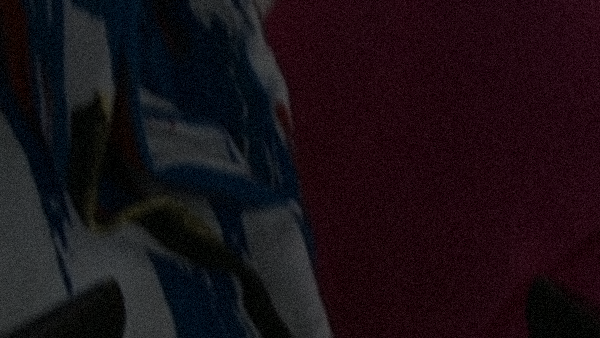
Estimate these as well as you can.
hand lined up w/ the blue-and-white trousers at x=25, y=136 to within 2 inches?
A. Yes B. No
B
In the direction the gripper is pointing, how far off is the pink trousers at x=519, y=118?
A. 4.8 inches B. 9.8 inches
A
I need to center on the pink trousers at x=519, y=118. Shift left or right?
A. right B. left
A
